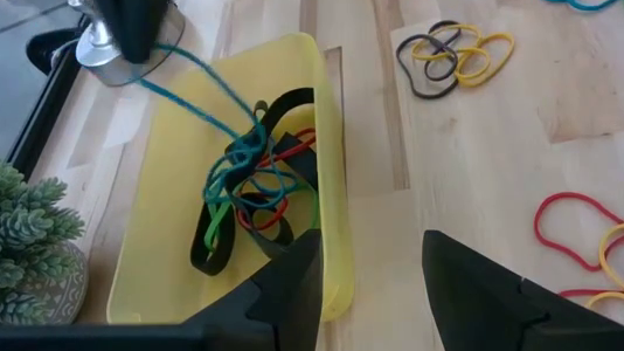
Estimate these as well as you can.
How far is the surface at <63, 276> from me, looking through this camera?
10.4 inches

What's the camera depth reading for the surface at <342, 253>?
8.5 inches

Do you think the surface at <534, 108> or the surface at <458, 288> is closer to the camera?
The surface at <458, 288>

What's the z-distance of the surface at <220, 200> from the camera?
10.7 inches

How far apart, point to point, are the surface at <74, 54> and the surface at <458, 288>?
22.8 inches

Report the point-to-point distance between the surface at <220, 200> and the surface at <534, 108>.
8.7 inches

